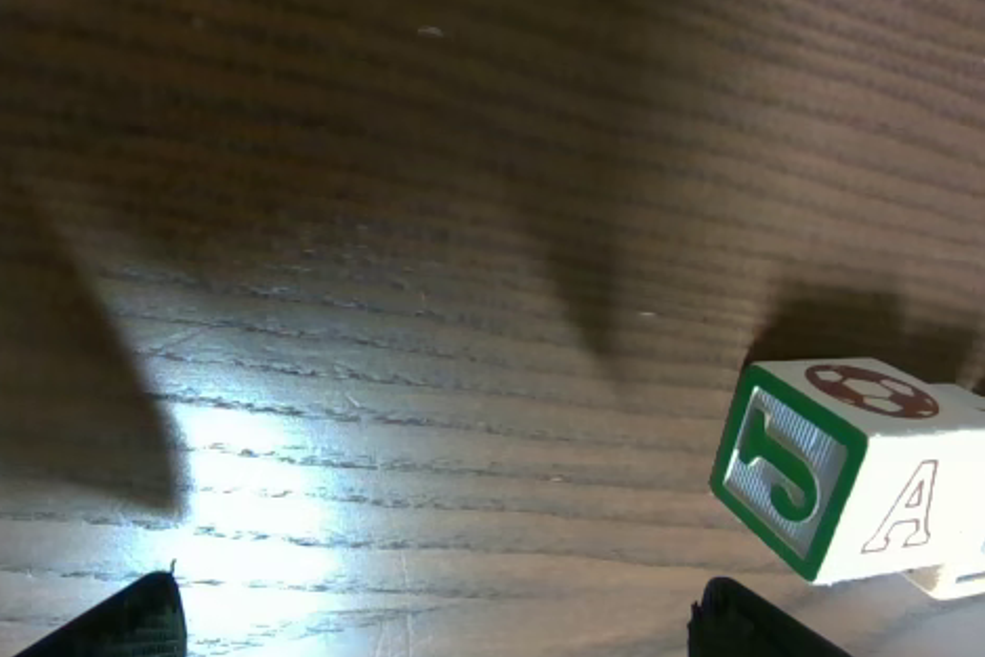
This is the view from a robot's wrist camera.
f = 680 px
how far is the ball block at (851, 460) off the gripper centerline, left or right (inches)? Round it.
right: 2 in
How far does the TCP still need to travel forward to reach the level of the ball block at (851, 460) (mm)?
7 mm
